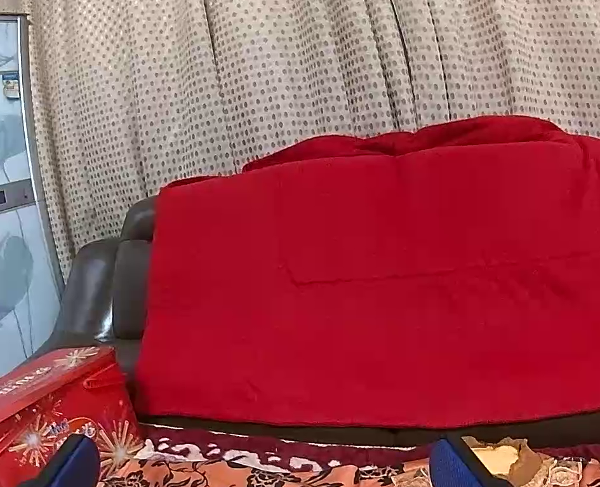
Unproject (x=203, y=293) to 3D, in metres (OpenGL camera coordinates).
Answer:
(-0.184, -0.093, -0.720)

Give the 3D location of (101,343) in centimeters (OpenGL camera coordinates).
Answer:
(-47.0, -22.4, -81.3)

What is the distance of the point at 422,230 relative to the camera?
0.642 m

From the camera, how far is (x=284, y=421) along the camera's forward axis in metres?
0.571

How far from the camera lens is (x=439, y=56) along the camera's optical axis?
0.772 m

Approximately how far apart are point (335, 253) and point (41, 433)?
1.793 ft

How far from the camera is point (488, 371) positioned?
20.19 inches

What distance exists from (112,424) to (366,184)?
604mm

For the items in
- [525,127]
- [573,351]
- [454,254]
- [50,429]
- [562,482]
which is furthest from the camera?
[525,127]

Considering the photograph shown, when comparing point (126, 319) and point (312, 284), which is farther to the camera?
point (126, 319)

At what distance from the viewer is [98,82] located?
3.223ft

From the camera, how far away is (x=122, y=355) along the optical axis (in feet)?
2.387

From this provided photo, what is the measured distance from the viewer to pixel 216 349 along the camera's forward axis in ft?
2.162

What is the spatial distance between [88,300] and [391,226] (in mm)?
794

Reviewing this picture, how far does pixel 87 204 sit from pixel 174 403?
0.745 m

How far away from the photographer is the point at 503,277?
56.3cm

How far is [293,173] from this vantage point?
0.770 metres

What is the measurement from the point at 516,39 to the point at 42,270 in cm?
146.9

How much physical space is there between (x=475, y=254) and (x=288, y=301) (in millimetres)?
328

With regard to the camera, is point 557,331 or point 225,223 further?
point 225,223

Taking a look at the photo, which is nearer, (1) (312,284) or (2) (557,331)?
(2) (557,331)

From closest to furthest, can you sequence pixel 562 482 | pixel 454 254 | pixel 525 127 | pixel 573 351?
pixel 562 482 < pixel 573 351 < pixel 454 254 < pixel 525 127

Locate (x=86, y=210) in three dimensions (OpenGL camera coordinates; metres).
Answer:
(-0.653, 0.128, -1.079)
